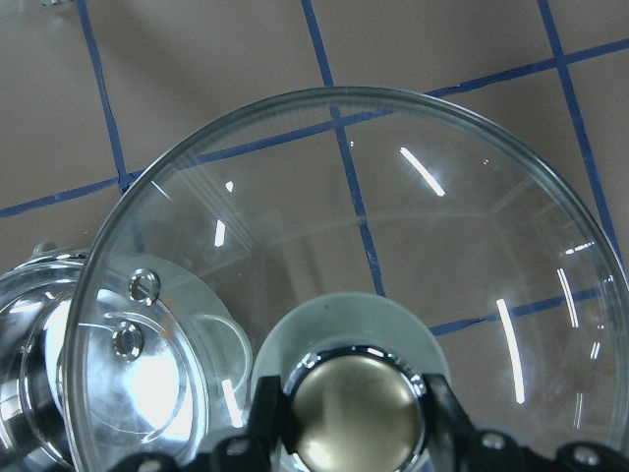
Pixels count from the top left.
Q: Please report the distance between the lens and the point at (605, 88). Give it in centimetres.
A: roughly 45.9 cm
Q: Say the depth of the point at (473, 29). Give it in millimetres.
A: roughly 471 mm
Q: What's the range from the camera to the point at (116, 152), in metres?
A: roughly 0.497 m
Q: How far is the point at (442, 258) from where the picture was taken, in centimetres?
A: roughly 46.6 cm
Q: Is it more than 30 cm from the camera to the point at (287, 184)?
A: yes
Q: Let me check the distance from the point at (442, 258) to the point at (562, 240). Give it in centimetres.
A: roughly 26.2 cm
